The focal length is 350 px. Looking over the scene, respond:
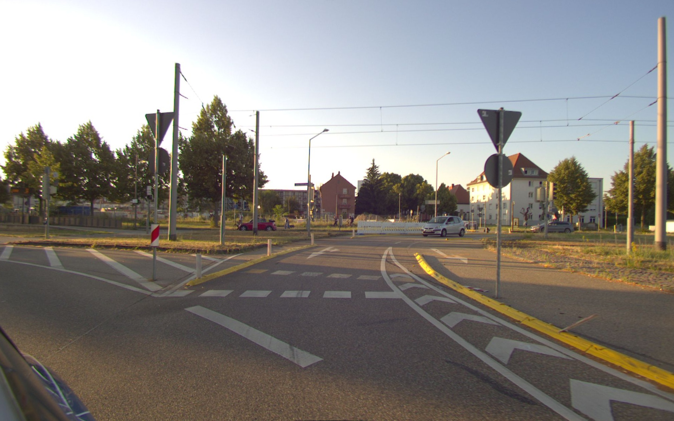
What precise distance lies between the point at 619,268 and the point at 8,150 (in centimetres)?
6474

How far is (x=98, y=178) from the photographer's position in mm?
44923

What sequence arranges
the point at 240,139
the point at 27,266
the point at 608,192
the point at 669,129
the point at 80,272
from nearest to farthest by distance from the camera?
the point at 80,272 → the point at 27,266 → the point at 669,129 → the point at 240,139 → the point at 608,192

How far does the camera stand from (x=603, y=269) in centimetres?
839

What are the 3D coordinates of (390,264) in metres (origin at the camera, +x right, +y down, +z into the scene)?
(1.68, 1.54, 10.00)

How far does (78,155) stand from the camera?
44.2 metres

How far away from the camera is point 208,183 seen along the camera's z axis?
39.6 m

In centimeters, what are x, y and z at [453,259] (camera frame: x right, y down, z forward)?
(398, 159, 1149)

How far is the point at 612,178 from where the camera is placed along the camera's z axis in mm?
52786

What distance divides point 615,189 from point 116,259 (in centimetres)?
6257

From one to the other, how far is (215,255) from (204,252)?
1.39 feet

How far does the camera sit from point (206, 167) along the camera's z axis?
40536 millimetres

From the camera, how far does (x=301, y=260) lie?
440 inches

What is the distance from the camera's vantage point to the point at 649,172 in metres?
47.3

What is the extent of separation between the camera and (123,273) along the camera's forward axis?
29.5ft

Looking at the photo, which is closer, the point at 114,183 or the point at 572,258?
the point at 572,258

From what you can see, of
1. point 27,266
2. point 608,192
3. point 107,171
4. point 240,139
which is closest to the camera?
point 27,266

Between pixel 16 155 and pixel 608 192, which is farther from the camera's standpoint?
pixel 608 192

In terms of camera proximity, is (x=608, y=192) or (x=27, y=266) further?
(x=608, y=192)

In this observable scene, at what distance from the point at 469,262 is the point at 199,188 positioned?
1452 inches

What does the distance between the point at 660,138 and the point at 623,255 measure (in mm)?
5813

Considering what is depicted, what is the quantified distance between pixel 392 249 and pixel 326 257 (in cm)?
435

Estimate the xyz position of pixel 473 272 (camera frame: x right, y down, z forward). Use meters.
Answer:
(3.50, 1.52, 8.65)
